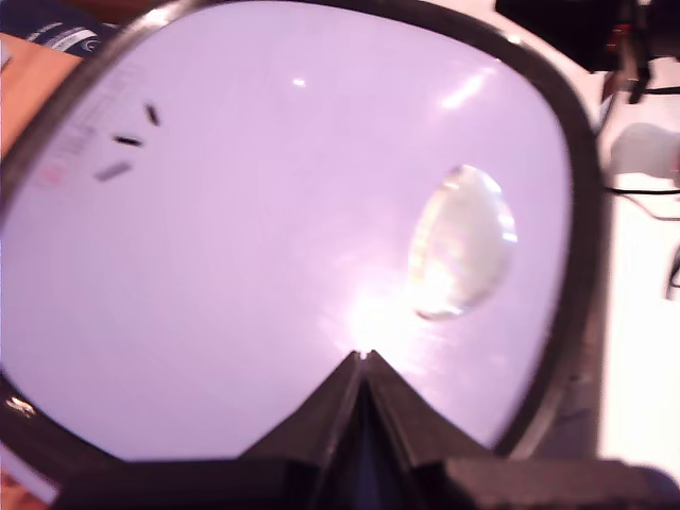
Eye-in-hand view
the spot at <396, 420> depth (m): 0.091
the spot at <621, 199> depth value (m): 0.450
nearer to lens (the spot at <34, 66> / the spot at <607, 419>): spot at <607, 419>
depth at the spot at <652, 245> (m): 0.432
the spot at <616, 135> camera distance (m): 0.478
